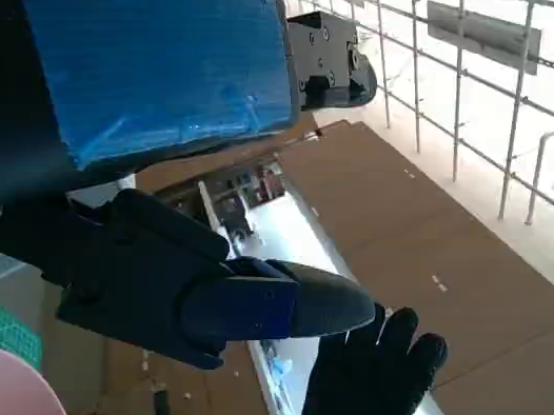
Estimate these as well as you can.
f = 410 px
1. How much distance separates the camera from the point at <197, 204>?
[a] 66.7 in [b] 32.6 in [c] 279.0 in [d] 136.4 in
d
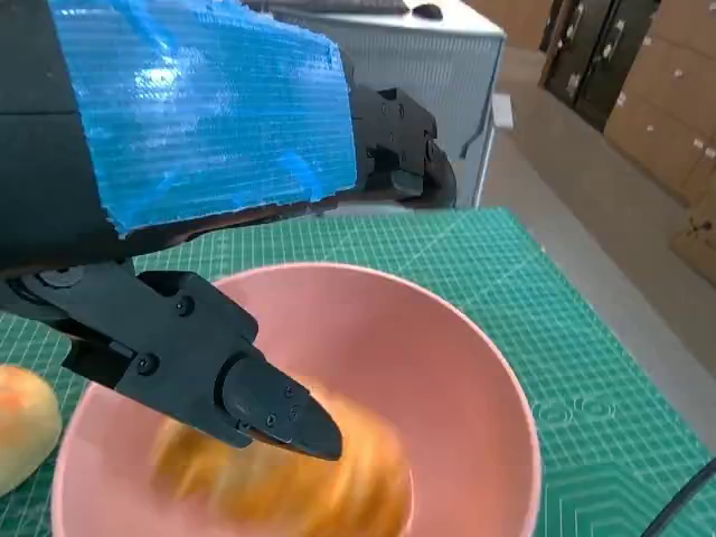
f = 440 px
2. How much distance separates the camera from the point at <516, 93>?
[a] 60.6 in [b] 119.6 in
b
